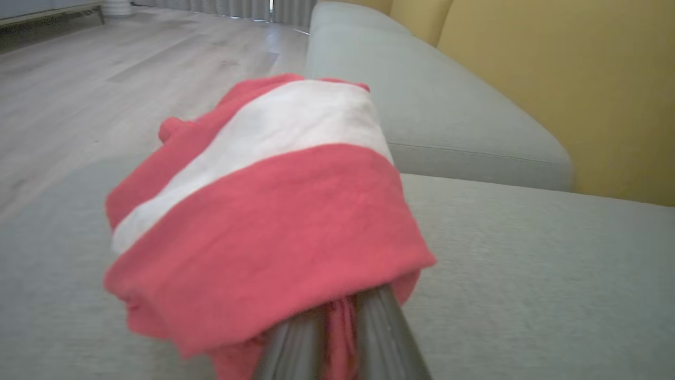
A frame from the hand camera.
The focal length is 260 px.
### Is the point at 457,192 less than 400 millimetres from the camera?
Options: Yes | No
Yes

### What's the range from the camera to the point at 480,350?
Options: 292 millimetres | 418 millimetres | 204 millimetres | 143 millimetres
143 millimetres

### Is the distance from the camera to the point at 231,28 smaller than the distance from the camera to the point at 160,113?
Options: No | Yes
No

